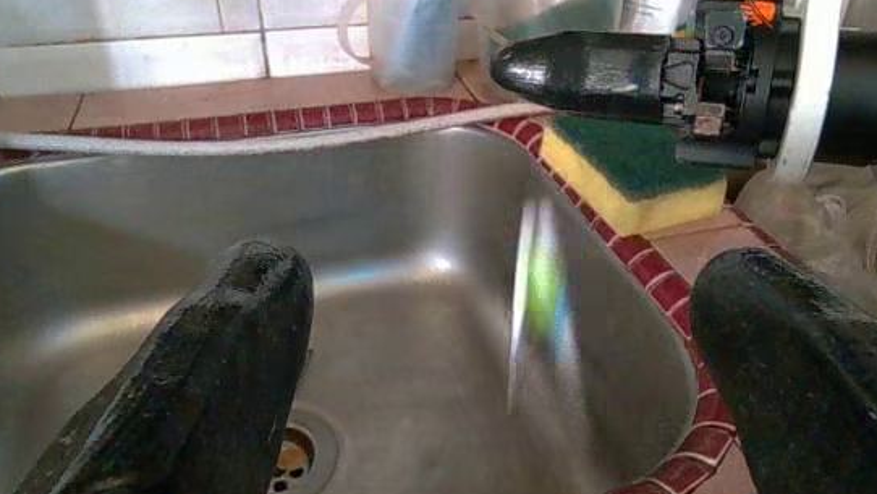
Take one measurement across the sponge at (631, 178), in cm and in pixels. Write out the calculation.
Actual span ≈ 10.5 cm
Opposite edges: (551, 168), (726, 191)
Apparent span = sqrt((726 - 551)^2 + (191 - 168)^2) = 177 px
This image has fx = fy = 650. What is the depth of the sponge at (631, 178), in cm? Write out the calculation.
Distance = focal length * actual span / apparent span = 650 * 10.5 / 177 = 38.6 cm
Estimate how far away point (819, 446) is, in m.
0.071
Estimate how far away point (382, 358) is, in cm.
49.7
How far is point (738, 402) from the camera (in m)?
0.089
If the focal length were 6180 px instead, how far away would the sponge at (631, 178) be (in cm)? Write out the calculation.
Distance = focal length * actual span / apparent span = 6180 * 10.5 / 177 = 366.6 cm
